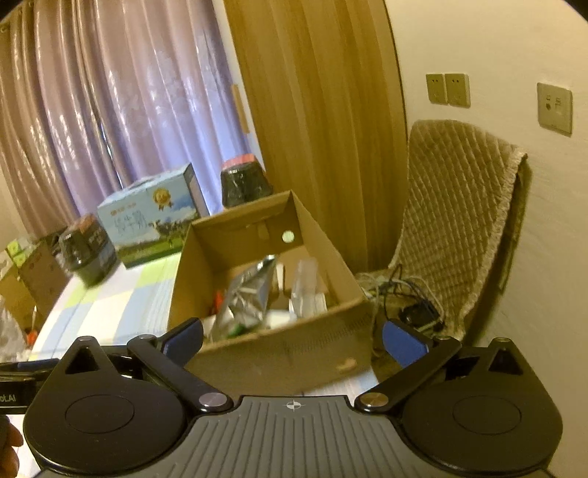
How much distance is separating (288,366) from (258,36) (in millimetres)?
792

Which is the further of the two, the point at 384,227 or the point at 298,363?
the point at 384,227

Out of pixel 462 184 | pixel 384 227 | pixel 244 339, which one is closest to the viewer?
pixel 244 339

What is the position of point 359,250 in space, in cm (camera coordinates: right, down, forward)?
(25.4, -1.9, 103.3)

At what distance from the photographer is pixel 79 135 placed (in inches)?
46.15

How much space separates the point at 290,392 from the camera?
0.306 m

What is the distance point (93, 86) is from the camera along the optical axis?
3.428 ft

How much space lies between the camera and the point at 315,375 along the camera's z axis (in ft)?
0.979

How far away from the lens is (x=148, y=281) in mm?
612

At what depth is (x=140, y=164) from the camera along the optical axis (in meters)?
1.387

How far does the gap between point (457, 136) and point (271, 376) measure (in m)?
0.655

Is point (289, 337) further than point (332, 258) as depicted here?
No

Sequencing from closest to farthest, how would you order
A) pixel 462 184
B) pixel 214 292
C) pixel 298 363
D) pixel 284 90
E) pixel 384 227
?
1. pixel 298 363
2. pixel 214 292
3. pixel 462 184
4. pixel 284 90
5. pixel 384 227

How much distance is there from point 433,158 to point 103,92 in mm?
1689

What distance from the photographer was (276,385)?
0.956 ft

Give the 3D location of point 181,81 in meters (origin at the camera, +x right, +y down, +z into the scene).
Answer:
(-0.618, -0.965, 1.219)

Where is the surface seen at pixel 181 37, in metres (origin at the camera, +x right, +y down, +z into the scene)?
(-0.613, -1.199, 1.070)

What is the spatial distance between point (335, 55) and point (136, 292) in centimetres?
84.9

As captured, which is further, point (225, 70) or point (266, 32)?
point (225, 70)

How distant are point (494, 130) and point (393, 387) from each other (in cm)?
67.3

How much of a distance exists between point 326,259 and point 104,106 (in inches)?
63.52

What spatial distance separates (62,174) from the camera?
4.077ft

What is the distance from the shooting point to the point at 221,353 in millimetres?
246
